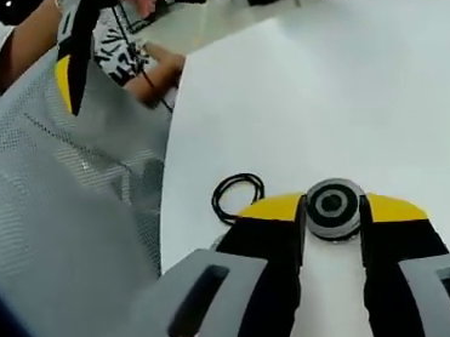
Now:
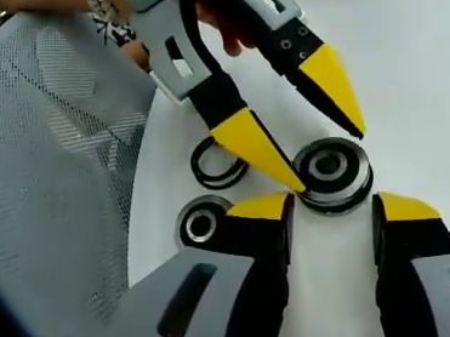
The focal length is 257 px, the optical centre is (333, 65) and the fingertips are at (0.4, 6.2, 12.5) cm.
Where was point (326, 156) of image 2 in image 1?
[330, 196]
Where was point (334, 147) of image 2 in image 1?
[335, 187]
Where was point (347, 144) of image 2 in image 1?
[346, 185]
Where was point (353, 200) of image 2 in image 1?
[353, 231]
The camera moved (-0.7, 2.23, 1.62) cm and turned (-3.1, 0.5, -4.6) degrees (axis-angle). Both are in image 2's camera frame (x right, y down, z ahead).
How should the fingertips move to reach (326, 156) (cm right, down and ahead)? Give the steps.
Same point in image 1: (330, 196)
Lens distortion: too large to triangulate
Depth: about 13.1 cm
Right of the camera: about -0.4 cm
Down from the camera: about 4.9 cm
Offset = (right, down, depth) - fingertips = (-0.4, 4.9, 13.1) - (0.4, 6.2, 12.5) = (-0.8, -1.3, 0.6) cm
Between the fingers? maybe
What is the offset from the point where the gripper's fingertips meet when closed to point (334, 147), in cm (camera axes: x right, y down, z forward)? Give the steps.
Same point in image 1: (335, 187)
Lens distortion: too large to triangulate
Depth: about 13.5 cm
Right of the camera: about 0.0 cm
Down from the camera: about 4.5 cm
Offset = (right, down, depth) - fingertips = (0.0, 4.5, 13.5) - (0.4, 6.2, 12.5) = (-0.4, -1.7, 1.0) cm
Between the fingers? maybe
